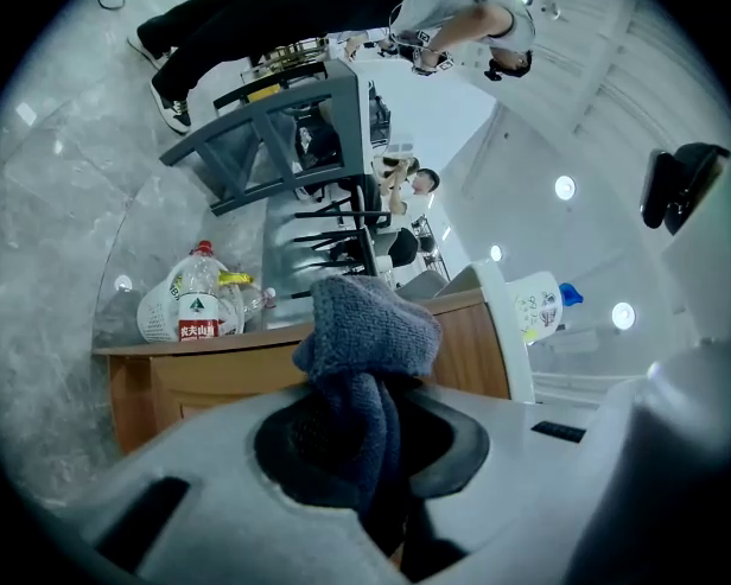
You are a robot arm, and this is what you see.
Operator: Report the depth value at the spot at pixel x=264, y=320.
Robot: Somewhere near 21.2 inches.
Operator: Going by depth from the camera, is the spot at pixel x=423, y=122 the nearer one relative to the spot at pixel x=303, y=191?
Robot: nope
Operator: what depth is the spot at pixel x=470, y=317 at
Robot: Its depth is about 4.9 inches.
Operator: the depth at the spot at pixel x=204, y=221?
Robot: It's 24.5 inches away.
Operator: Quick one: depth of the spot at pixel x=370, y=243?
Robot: The spot at pixel x=370, y=243 sits about 34.1 inches away.
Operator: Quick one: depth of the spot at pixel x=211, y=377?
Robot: Maybe 4.8 inches.
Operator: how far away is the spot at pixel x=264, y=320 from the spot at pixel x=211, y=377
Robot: Somewhere around 18.2 inches.
